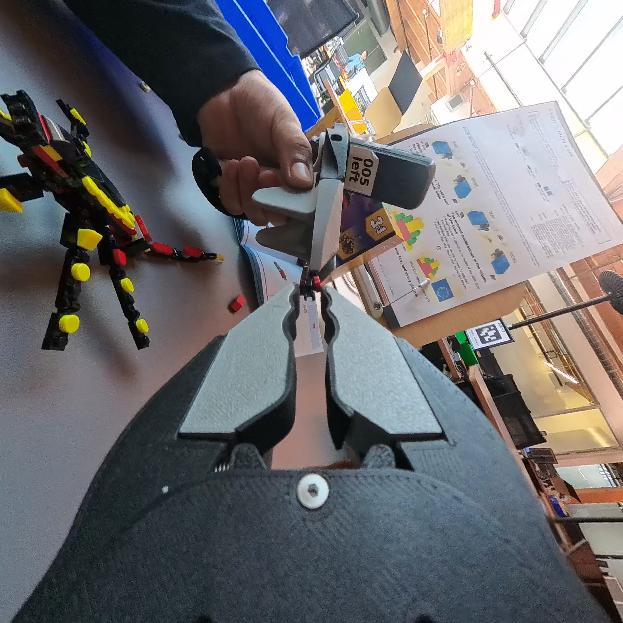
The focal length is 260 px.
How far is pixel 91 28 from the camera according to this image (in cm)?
19.5

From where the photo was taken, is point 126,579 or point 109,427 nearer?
point 126,579

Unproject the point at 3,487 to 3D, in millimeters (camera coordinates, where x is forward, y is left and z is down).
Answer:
(101, 120, 68)

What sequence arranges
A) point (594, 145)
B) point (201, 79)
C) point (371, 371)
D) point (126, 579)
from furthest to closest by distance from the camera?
point (594, 145)
point (201, 79)
point (371, 371)
point (126, 579)

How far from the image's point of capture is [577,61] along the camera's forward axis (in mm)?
4213

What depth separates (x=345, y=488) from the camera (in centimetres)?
5.0

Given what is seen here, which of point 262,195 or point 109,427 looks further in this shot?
point 262,195

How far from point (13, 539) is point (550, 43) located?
25.098 feet

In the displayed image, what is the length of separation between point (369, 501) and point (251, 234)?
287mm

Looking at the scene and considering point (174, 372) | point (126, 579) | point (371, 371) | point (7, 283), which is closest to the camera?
point (126, 579)

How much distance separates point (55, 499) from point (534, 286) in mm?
6557

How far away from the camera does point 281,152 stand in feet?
0.611

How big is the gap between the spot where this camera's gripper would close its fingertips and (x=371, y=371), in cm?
8.1

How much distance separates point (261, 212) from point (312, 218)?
70 mm

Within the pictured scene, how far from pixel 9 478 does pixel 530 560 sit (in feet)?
0.553

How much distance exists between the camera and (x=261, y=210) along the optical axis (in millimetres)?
213

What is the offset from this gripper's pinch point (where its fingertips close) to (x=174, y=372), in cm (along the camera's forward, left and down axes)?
(2.1, 9.1, 5.4)

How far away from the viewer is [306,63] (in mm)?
4449

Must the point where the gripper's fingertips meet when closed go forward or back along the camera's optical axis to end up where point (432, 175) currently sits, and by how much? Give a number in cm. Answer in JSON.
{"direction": "forward", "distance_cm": 7.9}

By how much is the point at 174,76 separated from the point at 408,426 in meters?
0.284

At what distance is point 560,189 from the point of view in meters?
0.441

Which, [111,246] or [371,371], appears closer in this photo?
[371,371]

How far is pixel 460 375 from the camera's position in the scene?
1.566 metres

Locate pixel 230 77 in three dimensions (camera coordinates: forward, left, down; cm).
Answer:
(20.6, 6.4, -18.5)

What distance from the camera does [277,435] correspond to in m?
0.072

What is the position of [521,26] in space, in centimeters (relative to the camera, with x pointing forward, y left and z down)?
(486.7, -391.8, -530.8)

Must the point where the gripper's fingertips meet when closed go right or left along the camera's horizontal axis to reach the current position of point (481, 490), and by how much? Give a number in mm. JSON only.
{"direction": "right", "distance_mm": 35}
